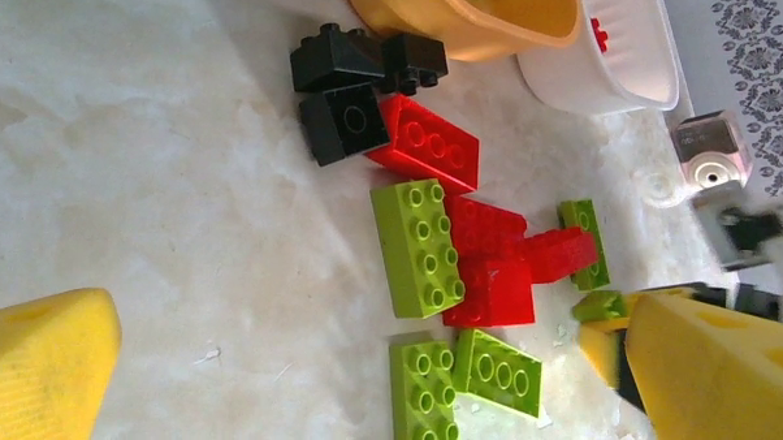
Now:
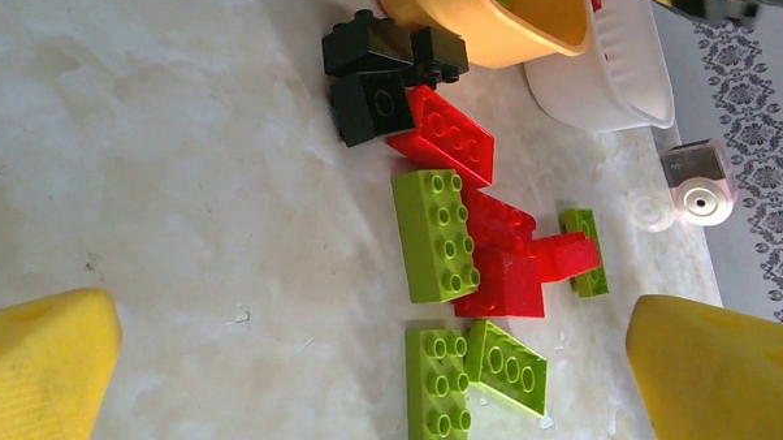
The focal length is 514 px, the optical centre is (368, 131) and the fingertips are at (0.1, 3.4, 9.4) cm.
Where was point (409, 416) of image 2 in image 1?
[394, 432]
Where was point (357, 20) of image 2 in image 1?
[322, 34]
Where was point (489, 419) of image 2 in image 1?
[482, 425]
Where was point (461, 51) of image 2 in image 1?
[438, 55]
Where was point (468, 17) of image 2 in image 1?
[443, 20]
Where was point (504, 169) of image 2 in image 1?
[495, 166]
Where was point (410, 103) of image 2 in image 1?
[384, 116]
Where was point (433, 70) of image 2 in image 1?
[409, 78]
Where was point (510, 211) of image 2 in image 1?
[498, 214]
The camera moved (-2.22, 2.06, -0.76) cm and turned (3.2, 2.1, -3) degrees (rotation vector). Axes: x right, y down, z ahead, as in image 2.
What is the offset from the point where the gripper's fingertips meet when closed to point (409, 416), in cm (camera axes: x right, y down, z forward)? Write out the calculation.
Match in image 1: (394, 432)
Lens distortion: small
Corrected for the turn = (394, 432) rotated by (-3.2, -2.1, 3) degrees = (359, 472)
Parallax in y = 472 − 416 = 56 px
Pixels from centre = 472 − 131 = 341 px
Depth = (focal length × move down − pixels from centre × move ahead) / parallax = (514 × 2.06 − 341 × (-0.76)) / 56 = (1058.84 − (-259.16)) / 56 = 1318 / 56 = 23.5 cm
Right of the camera = (x − centre x) × depth / focal length = (409 − 368) × 23.5 / 514 = 1.9 cm
Down from the camera = (y − centre y) × depth / focal length = (416 − 131) × 23.5 / 514 = 13.0 cm
From the fingertips = (right, down, depth) − fingertips = (1.9, 13.0, 23.5) − (0.1, 3.4, 9.4) = (1.8, 9.6, 14.1) cm
If I closed now, would that point be between the fingertips? no
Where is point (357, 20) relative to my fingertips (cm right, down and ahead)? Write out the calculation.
Match in image 1: (322, 34)
Lens distortion: small
Corrected for the turn = (322, 34) rotated by (-3.2, -2.1, 3) degrees = (308, 60)
Parallax in x = 308 − 357 = -49 px
Pixels from centre = 308 − 368 = -60 px
Depth = (focal length × move right − pixels from centre × move ahead) / parallax = (514 × (-2.22) − (-60) × (-0.76)) / (-49) = (-1141.08 − 45.6) / (-49) = -1186.68 / (-49) = 24.2 cm
Right of the camera = (x − centre x) × depth / focal length = (357 − 368) × 24.2 / 514 = -0.5 cm
Down from the camera = (y − centre y) × depth / focal length = (20 − 131) × 24.2 / 514 = -5.2 cm
From the fingertips = (right, down, depth) − fingertips = (-0.5, -5.2, 24.2) − (0.1, 3.4, 9.4) = (-0.6, -8.6, 14.8) cm
If I closed now, would that point be between the fingertips? no
